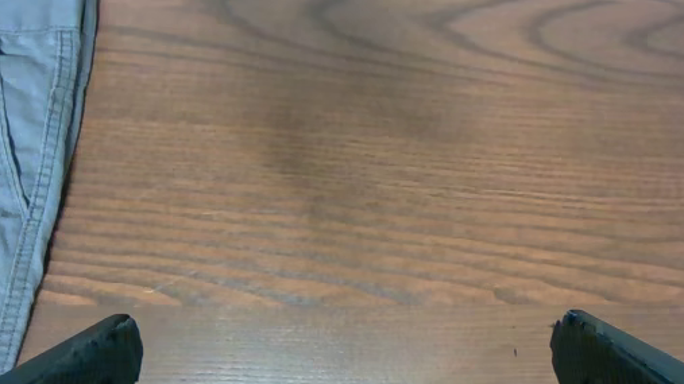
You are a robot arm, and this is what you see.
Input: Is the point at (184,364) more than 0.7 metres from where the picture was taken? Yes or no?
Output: No.
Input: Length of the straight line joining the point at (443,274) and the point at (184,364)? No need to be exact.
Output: The distance is about 0.21 metres.
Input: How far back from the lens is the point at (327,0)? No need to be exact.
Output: Approximately 0.39 metres.
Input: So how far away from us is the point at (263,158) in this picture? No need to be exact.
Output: About 0.36 metres.
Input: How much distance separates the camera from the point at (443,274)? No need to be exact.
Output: The depth is 0.35 metres.
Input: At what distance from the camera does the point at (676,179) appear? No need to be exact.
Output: Roughly 0.39 metres from the viewpoint.
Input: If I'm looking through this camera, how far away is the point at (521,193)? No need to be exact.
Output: It's about 0.37 metres away.
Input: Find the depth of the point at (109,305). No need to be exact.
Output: Around 0.32 metres.
